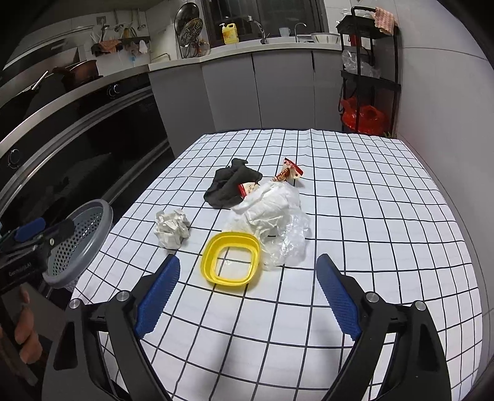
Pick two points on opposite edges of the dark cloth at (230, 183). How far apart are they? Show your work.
Real size ≈ 9.2 cm
Edge pixels: (211, 206), (246, 166)
Apparent size = sqrt((246 - 211)^2 + (206 - 166)^2) = 53 px
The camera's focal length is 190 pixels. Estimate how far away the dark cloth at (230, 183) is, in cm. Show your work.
Depth = focal length * real size / apparent size = 190 * 9.2 / 53 = 33.0 cm
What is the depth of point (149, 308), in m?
0.068
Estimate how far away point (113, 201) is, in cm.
60.3
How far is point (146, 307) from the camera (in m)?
0.066
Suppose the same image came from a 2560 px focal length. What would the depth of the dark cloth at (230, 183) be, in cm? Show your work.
Depth = focal length * real size / apparent size = 2560 * 9.2 / 53 = 444.4 cm
